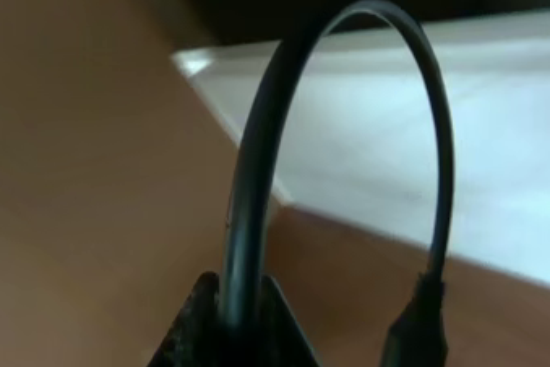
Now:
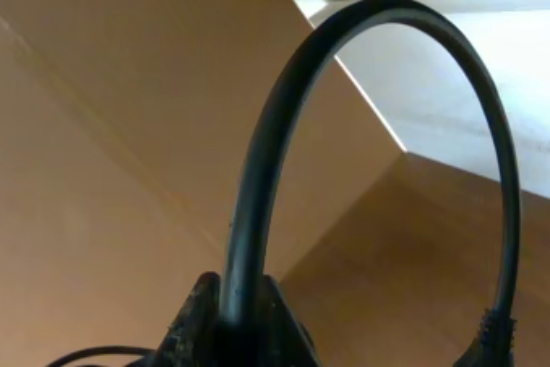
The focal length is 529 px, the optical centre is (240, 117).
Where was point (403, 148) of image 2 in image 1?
[286, 201]
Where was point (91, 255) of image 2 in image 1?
out of view
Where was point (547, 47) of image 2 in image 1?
[404, 106]
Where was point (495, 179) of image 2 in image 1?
[370, 227]
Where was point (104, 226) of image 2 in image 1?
out of view
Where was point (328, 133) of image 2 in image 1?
[215, 189]
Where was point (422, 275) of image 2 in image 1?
[308, 325]
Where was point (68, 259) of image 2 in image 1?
out of view
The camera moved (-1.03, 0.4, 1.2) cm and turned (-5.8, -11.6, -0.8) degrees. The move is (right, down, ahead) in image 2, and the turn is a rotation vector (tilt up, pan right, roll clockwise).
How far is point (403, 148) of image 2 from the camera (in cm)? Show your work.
Same point in image 1: (286, 201)
Lens distortion: small
Without the rotation = (286, 201) rotated by (5.8, 11.6, 0.8) degrees = (395, 150)
Shift in x = 395 - 403 = -8 px, too small to triangulate
Depth by eye ≈ 110.9 cm
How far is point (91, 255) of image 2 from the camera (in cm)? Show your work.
Same point in image 1: out of view, so can't triangulate
Depth by eye ≈ 89.5 cm
